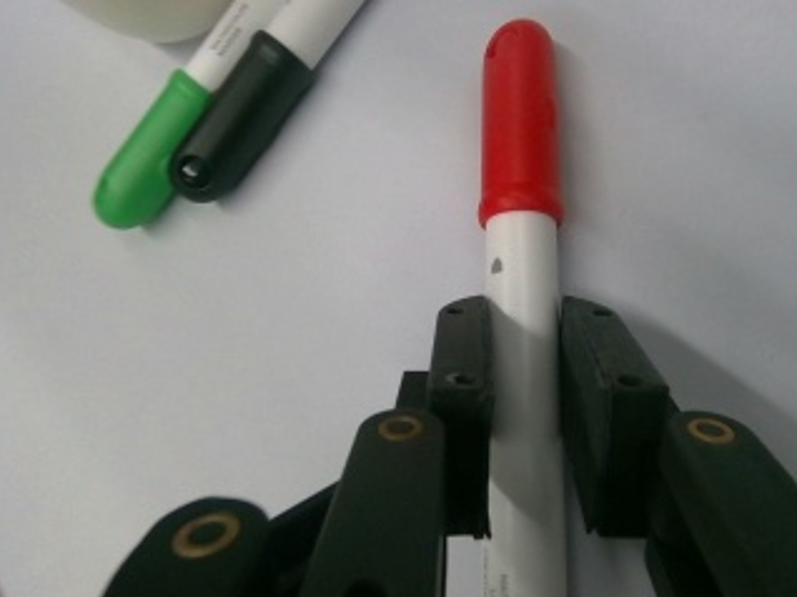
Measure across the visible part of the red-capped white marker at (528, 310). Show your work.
Actual size ≈ 1.1 cm
Endpoints: (493, 311), (558, 310)
Apparent size = √((558 - 493)² + (311 - 310)²) = 65 px
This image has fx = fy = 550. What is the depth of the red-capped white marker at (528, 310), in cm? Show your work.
Depth = focal length × actual size / apparent size = 550 × 1.1 / 65 = 9.3 cm
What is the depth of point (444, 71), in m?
0.14
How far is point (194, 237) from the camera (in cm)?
15.5
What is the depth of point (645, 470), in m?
0.07
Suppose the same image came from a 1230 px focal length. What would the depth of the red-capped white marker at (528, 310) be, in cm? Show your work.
Depth = focal length × actual size / apparent size = 1230 × 1.1 / 65 = 20.8 cm
